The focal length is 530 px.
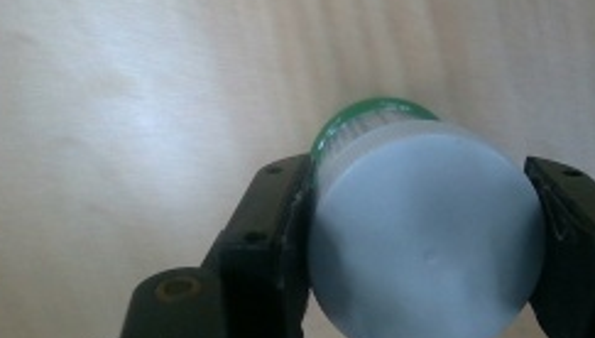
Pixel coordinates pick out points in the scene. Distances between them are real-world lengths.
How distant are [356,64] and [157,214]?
2.88 inches

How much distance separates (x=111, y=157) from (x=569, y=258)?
0.13m

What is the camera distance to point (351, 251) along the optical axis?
87mm

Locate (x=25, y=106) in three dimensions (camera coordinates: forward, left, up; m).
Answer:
(0.157, 0.074, 0.017)

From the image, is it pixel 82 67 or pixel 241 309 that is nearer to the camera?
pixel 241 309

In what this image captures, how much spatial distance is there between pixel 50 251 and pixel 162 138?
0.160ft

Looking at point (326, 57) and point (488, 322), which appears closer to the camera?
point (488, 322)

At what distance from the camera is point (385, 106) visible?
142mm

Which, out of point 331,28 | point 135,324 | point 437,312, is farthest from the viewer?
point 331,28

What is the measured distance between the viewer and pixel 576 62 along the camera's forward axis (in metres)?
0.15

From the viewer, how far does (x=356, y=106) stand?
0.15m

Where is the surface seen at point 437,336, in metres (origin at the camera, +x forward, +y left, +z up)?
(0.088, -0.024, -0.029)

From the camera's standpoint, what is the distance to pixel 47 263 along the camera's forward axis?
0.550 ft

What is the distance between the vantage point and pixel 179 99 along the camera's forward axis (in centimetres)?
15.5

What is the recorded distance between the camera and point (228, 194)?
161 millimetres

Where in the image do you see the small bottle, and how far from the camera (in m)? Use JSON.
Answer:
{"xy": [422, 238], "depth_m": 0.085}

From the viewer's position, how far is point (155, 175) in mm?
160

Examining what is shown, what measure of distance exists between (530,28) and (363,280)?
100 mm
